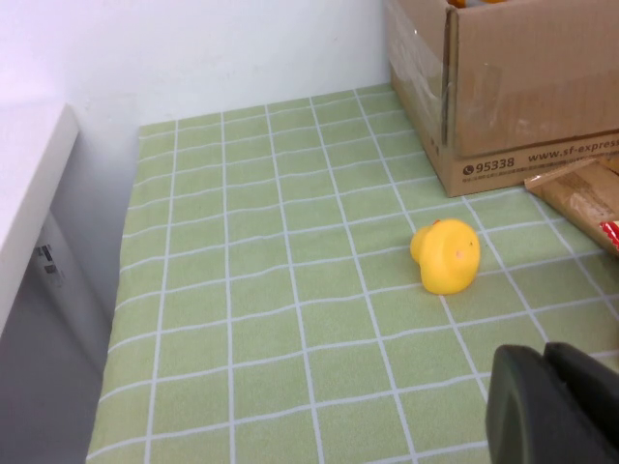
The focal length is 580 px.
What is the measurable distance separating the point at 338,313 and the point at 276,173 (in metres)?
0.18

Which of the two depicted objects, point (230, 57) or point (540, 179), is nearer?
point (540, 179)

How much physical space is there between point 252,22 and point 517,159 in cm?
28.4

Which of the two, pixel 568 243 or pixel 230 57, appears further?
pixel 230 57

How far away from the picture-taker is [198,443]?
33.4cm

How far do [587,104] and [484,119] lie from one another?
74 millimetres

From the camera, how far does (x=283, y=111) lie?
614mm

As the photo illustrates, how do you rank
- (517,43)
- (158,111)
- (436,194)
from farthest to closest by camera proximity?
(158,111), (436,194), (517,43)

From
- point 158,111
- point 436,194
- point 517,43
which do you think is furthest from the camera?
point 158,111

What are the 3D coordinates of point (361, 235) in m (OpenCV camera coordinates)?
(0.043, -0.004, 0.451)

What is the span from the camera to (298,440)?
0.33 m

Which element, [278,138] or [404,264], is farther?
[278,138]

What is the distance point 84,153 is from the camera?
2.078ft

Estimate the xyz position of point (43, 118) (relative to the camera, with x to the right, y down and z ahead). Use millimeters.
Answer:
(-255, -118, 573)

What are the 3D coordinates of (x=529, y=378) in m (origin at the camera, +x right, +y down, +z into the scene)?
(0.036, 0.022, 0.094)

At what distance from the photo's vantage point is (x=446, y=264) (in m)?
0.38

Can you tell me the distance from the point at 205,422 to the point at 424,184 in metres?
0.27

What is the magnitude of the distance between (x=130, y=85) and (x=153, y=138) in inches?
2.22

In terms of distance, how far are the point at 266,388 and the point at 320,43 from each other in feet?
1.22

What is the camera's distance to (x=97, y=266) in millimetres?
732

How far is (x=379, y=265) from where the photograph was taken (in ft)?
1.39

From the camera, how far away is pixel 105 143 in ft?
2.07

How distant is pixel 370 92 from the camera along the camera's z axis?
0.62 metres
